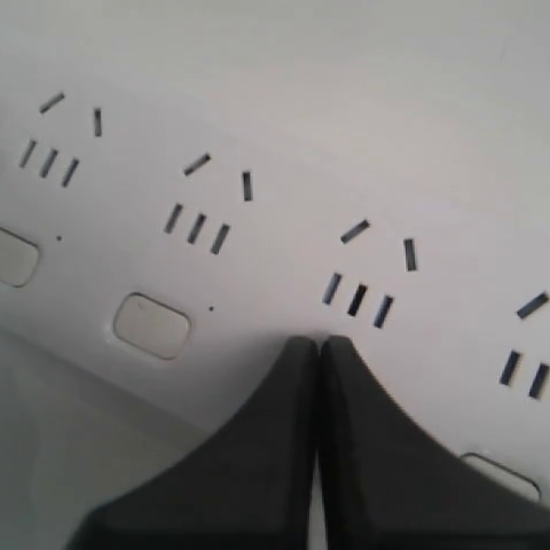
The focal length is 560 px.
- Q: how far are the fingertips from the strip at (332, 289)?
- 26 millimetres
